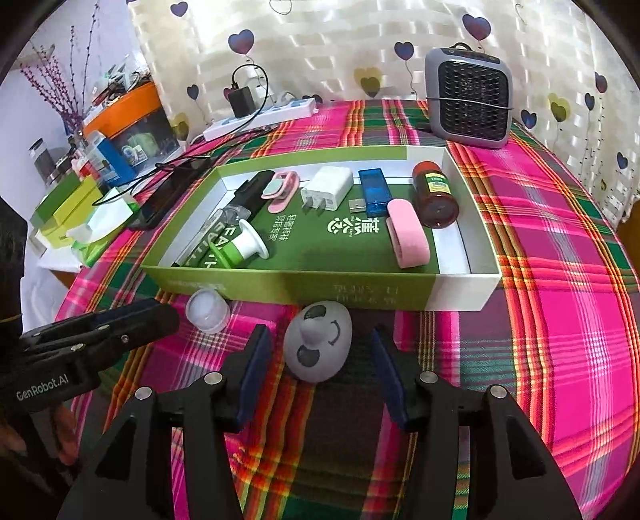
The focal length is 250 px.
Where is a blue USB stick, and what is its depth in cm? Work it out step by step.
Location: (372, 190)
Endpoints: (362, 195), (390, 190)
Size in pixels = sqrt((390 - 362)**2 + (195 - 190)**2) = 28 px
True size ~ 2.2 cm
Depth = focal length * true size / size in pixels = 250 * 2.2 / 28 = 19.6 cm
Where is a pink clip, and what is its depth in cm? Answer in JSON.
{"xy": [408, 234], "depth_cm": 13.9}
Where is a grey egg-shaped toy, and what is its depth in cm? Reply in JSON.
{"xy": [319, 340], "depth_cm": 11.2}
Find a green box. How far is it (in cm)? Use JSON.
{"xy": [320, 286], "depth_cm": 12.7}
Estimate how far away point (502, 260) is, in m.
0.138
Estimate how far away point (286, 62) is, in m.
0.392
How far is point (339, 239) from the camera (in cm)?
17.8
